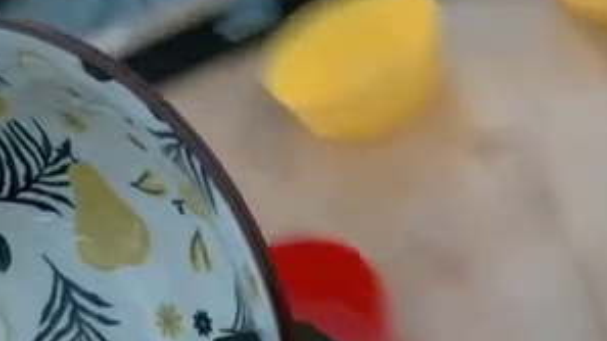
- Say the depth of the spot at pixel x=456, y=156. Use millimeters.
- around 430mm
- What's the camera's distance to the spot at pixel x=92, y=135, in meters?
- around 0.128m
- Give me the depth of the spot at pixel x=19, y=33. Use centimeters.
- around 10.8cm
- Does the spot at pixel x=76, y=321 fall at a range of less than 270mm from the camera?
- yes
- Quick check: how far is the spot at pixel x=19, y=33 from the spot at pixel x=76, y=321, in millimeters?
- around 64mm
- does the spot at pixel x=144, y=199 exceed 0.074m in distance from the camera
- yes
